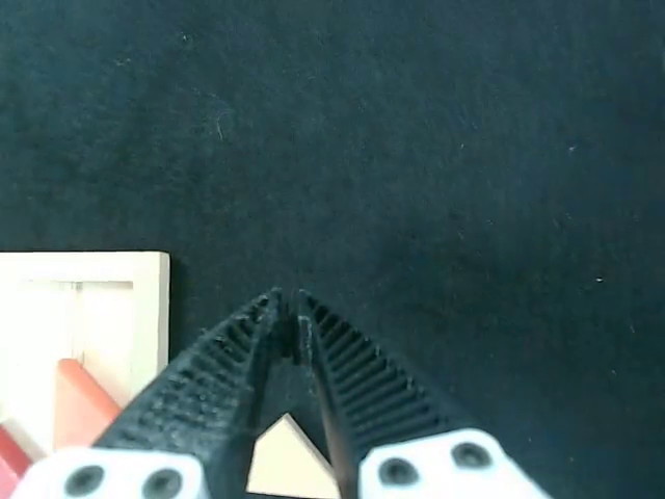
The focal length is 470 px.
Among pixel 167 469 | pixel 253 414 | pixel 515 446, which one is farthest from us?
pixel 515 446

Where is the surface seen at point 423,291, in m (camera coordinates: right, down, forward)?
(0.034, 0.017, 0.164)

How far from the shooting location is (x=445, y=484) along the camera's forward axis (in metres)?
0.07

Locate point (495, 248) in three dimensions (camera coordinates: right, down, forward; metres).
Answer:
(0.059, 0.002, 0.164)

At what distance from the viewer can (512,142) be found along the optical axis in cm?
16.8

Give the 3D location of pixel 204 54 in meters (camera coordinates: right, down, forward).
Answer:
(-0.046, -0.070, 0.178)

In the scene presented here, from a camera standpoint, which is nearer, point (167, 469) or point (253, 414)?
point (167, 469)

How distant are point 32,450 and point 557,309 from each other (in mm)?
188

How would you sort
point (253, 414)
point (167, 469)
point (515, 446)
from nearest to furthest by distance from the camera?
point (167, 469) < point (253, 414) < point (515, 446)

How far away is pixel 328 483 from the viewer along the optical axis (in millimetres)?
151

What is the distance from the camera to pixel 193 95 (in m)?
0.18

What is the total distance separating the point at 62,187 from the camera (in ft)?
0.58

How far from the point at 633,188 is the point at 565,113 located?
3.5 cm

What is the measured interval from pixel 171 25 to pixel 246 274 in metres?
0.10

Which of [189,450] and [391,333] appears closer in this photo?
[189,450]

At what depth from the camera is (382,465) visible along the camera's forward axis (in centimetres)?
7.6

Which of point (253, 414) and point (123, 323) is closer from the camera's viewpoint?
point (253, 414)

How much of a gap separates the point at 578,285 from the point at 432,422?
102 mm

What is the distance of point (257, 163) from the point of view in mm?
172

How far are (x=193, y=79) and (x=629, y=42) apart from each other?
159 millimetres

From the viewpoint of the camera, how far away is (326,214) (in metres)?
0.17

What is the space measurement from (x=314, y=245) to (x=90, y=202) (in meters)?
0.08

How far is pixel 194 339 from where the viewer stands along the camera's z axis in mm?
167
